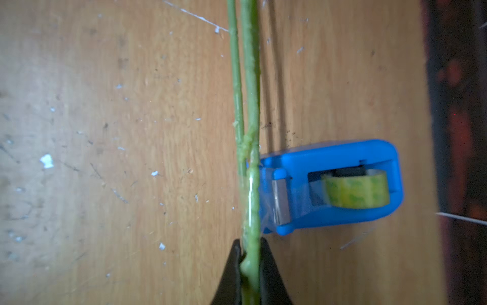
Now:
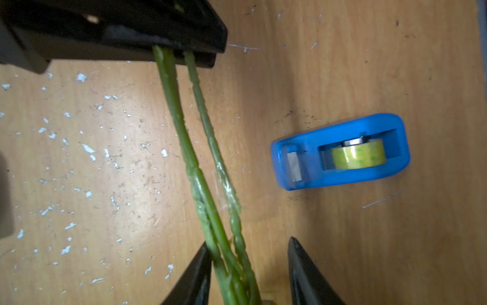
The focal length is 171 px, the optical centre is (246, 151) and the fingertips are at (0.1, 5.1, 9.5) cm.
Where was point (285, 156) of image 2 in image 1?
[270, 184]
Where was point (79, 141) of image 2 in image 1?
out of view
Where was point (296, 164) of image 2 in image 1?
[285, 196]
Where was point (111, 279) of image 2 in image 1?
out of view
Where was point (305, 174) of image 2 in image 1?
[291, 212]
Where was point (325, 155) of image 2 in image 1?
[313, 185]
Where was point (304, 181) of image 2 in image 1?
[292, 221]
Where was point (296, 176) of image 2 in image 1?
[284, 213]
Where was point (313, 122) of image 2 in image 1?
[294, 141]
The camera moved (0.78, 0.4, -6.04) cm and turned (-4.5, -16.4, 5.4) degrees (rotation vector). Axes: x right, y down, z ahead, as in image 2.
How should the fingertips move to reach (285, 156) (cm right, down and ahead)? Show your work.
In image 1: (270, 184)
Lens distortion: small
With the camera's turn undone = (270, 184) rotated by (4.5, 16.4, -5.4) degrees = (326, 167)
Disparity in x = 326 - 285 = 41 px
Pixels from centre = 326 - 246 = 80 px
Depth = (focal length * move right - pixels from centre * move ahead) / disparity = (171 * 0.78 - 80 * (-6.04)) / 41 = (133.38 - (-483.2)) / 41 = 616.58 / 41 = 15.0 cm
Right of the camera = (x - centre x) * depth / focal length = (285 - 246) * 15.0 / 171 = 3.4 cm
Down from the camera = (y - centre y) * depth / focal length = (156 - 151) * 15.0 / 171 = 0.4 cm
From the fingertips = (right, down, depth) - fingertips = (3.4, 0.4, 15.0) - (0.1, 5.1, 9.5) = (3.3, -4.7, 5.5) cm
Between the fingers? no
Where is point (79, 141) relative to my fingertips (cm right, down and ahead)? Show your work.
In image 1: out of view, so can't triangulate
Depth by eye: about 18.8 cm
Right of the camera: about -18.5 cm
Down from the camera: about -1.0 cm
From the fingertips = (right, down, depth) - fingertips = (-18.5, -1.0, 18.8) - (0.1, 5.1, 9.5) = (-18.6, -6.1, 9.3) cm
Between the fingers? no
